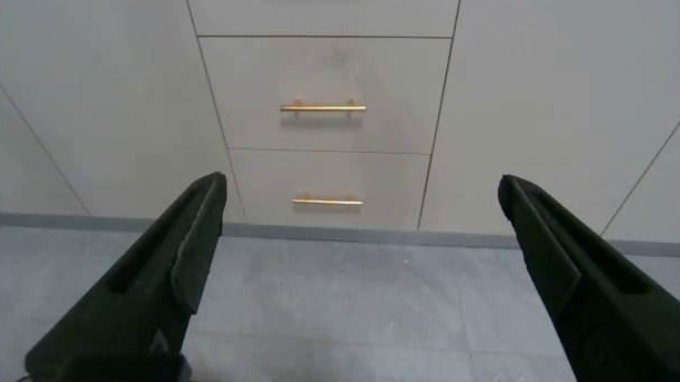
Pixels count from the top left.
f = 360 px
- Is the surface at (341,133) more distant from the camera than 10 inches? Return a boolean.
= true
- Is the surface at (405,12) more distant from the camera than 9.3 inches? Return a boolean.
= true
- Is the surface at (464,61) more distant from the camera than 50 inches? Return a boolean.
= false
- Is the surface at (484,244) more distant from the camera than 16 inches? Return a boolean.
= true
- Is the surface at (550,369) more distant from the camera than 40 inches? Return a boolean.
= false
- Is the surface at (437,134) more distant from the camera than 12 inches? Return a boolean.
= true
